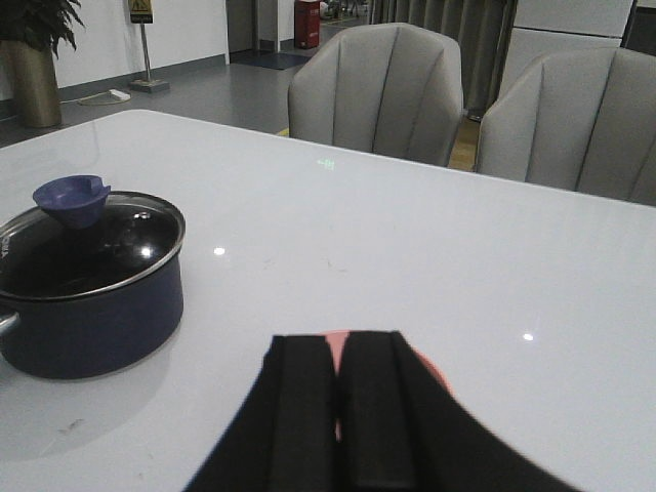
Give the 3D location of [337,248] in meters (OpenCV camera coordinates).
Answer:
(0.007, 0.016, 0.614)

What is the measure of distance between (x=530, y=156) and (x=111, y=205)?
3.053 feet

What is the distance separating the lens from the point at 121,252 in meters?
0.414

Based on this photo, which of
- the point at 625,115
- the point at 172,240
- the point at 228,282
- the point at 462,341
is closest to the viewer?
the point at 172,240

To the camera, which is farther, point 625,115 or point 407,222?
point 625,115

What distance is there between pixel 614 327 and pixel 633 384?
0.257 feet

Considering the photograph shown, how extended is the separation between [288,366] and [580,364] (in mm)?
441

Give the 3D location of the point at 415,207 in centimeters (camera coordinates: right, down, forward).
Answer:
(11.9, -4.0, 72.0)

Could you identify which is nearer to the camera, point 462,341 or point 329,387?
point 329,387

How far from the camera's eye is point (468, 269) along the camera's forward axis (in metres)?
0.585

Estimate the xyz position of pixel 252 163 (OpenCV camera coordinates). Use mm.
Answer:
(-135, -122, 852)

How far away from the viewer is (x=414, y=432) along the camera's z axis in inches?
2.80

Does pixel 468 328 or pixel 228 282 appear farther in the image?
pixel 228 282

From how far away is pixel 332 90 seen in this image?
1.301 meters

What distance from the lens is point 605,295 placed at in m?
0.547

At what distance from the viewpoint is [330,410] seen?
3.04 inches

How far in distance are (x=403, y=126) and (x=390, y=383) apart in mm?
1230

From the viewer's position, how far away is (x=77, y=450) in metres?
0.359

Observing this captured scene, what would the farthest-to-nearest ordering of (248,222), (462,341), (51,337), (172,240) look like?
(248,222) > (462,341) > (172,240) > (51,337)

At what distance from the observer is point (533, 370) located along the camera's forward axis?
1.457 feet

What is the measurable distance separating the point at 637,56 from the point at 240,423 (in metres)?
1.237

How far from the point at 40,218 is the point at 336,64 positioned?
0.972 m

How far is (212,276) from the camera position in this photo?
1.814 ft
